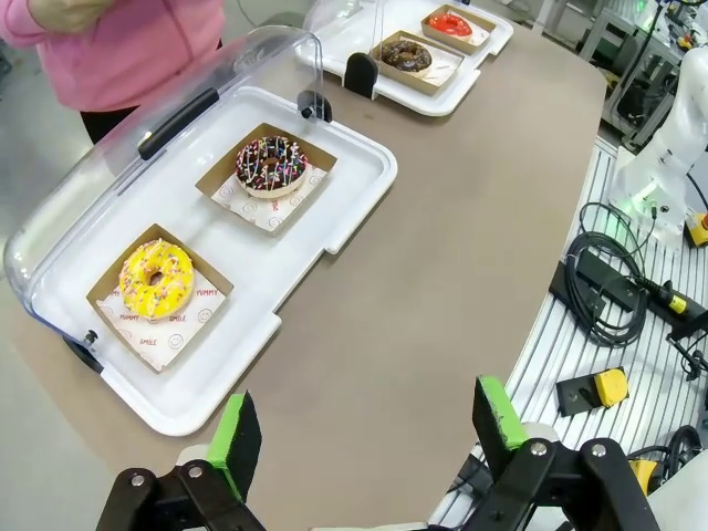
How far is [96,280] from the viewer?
44.0 cm

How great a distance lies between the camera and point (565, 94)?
27.43 inches

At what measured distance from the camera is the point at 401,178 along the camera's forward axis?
1.808ft

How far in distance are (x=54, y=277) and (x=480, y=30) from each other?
36.96 inches

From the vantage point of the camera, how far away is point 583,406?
55.5 cm

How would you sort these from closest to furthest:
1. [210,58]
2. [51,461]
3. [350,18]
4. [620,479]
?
[620,479] → [210,58] → [350,18] → [51,461]

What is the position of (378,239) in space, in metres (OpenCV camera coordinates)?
(0.032, -0.040, 0.505)

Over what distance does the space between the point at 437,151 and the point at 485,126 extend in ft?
0.383

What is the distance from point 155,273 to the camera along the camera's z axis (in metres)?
0.433

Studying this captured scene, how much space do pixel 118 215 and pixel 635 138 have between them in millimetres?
2104

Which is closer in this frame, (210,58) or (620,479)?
(620,479)

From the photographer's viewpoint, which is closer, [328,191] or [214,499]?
[214,499]

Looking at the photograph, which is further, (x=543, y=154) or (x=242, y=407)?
(x=543, y=154)

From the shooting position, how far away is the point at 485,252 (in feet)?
1.675

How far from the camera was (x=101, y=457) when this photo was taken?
359 millimetres

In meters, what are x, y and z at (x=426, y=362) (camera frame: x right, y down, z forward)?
(0.082, 0.103, 0.442)

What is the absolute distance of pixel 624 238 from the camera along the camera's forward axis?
0.729 metres

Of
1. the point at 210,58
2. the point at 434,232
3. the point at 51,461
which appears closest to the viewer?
the point at 210,58

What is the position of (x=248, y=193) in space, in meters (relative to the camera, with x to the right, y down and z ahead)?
(-0.137, -0.102, 0.500)

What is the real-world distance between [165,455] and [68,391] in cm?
15.6

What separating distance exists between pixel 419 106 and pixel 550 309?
0.407 metres

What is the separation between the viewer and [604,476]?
7.6 centimetres

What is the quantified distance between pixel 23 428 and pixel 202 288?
4.357ft
